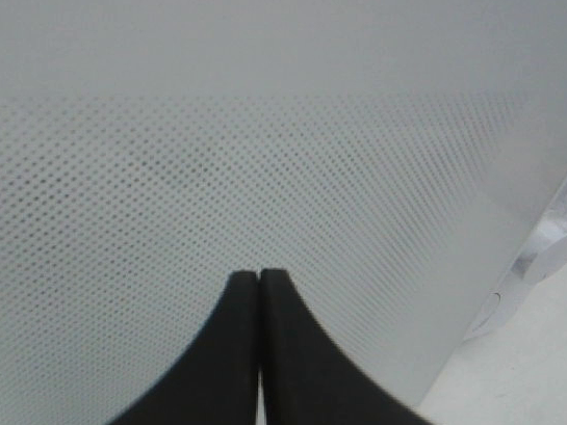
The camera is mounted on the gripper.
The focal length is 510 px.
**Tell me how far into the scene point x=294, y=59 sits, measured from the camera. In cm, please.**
19 centimeters or so.

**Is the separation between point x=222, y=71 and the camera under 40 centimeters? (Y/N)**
Y

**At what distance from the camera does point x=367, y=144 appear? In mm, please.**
Around 227 millimeters.

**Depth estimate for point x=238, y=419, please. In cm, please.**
Looks like 7 centimeters.

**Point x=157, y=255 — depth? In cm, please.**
Roughly 21 centimeters.

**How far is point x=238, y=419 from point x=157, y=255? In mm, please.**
Straight line: 152 millimeters.

